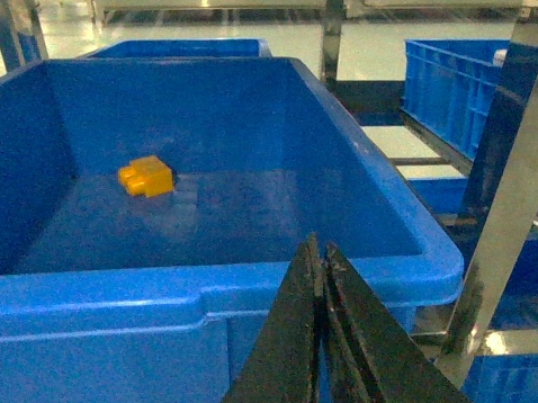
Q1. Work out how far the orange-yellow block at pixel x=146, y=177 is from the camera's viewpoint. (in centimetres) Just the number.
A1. 58.7

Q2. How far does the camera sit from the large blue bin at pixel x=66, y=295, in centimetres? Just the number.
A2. 17.1

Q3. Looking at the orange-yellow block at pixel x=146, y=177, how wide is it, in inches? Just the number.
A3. 2.6

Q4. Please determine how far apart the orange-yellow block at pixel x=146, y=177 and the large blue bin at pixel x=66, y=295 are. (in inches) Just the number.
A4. 16.8

